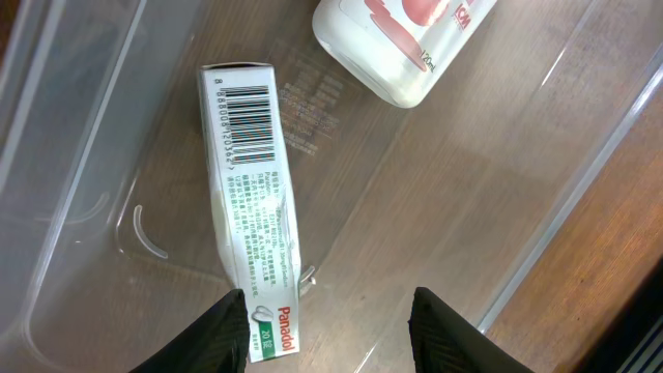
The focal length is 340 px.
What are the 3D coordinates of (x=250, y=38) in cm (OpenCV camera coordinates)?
(-3.8, -6.8, 15.3)

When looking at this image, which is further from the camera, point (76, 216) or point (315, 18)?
point (76, 216)

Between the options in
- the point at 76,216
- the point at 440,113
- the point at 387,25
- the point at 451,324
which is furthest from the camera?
the point at 440,113

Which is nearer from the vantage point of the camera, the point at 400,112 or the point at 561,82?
the point at 400,112

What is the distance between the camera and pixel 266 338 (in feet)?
0.473

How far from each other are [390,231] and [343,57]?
110 millimetres

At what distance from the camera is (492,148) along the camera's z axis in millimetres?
208

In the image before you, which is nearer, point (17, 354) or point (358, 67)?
point (358, 67)

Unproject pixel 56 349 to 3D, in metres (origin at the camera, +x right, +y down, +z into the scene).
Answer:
(-0.149, 0.087, 0.179)

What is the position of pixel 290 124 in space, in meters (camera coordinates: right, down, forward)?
(-0.021, -0.032, 0.171)

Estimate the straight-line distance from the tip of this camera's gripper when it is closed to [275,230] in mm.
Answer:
43

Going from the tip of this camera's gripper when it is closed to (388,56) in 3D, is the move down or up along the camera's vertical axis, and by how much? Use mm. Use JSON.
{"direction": "up", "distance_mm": 88}

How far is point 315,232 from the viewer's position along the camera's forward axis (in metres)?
0.195

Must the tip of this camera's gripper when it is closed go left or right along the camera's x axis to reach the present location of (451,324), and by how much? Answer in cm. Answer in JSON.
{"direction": "right", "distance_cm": 2.6}

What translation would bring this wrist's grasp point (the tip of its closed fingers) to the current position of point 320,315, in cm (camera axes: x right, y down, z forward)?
(-0.7, 4.9, 12.1)

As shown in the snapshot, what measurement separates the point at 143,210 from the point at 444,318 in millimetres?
152

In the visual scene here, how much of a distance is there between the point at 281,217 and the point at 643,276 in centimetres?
33.4

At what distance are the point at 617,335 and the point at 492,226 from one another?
0.191 meters

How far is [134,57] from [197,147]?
46mm

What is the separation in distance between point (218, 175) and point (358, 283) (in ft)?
0.432

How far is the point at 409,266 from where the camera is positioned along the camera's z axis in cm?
22.2

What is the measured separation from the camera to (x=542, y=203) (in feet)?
0.766

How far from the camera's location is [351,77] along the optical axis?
171 millimetres

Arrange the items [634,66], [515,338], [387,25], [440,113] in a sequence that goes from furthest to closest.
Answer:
1. [515,338]
2. [634,66]
3. [440,113]
4. [387,25]

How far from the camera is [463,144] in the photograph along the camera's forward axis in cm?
20.2

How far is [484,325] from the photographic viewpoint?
259mm

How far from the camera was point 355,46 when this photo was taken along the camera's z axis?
135 millimetres
